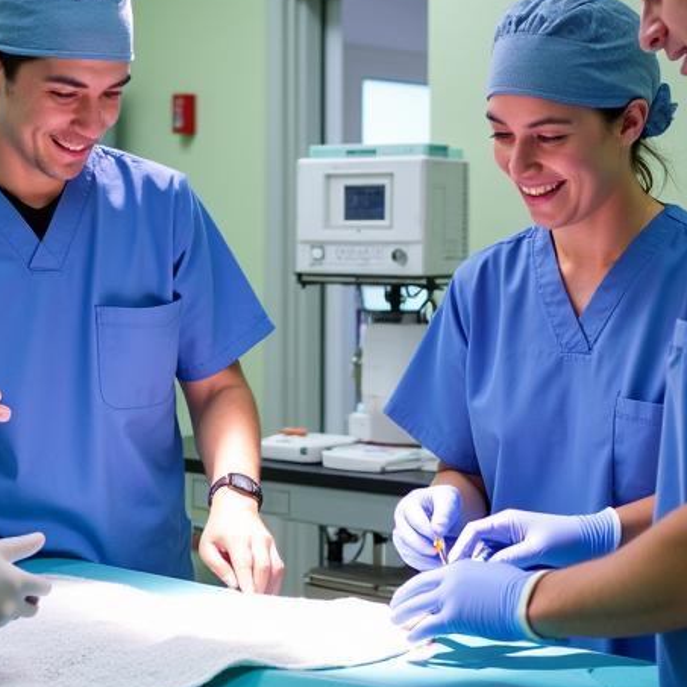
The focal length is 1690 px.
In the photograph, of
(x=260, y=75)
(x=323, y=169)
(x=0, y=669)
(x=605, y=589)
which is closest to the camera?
(x=605, y=589)

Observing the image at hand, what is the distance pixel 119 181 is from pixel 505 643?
0.85 m

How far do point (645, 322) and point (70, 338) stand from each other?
0.72 meters

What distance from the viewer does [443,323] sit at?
2.17m

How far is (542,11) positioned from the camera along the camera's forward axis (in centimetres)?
203

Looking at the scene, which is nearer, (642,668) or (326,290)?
(642,668)

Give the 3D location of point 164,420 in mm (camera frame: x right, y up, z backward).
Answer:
(-241, -104, -2258)

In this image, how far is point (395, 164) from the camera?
3642mm

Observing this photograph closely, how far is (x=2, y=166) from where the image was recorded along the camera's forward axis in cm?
218

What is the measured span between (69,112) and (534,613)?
980 mm

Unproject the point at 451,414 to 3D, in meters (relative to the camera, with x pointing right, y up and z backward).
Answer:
(0.14, -0.09, -2.17)

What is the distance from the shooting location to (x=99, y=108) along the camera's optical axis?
214 cm

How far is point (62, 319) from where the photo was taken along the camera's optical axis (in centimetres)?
216

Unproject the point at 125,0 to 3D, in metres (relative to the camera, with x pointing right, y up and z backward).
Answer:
(-0.28, 0.44, -2.14)

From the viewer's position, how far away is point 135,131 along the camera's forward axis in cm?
524

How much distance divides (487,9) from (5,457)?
2104 mm

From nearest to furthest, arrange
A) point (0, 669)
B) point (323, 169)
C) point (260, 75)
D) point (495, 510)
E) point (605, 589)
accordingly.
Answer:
point (605, 589), point (0, 669), point (495, 510), point (323, 169), point (260, 75)

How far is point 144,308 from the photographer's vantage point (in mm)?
2221

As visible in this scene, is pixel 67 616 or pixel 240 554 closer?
pixel 67 616

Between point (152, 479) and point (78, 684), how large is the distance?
715 mm

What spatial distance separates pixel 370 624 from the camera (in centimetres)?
184

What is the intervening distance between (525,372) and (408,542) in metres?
0.25
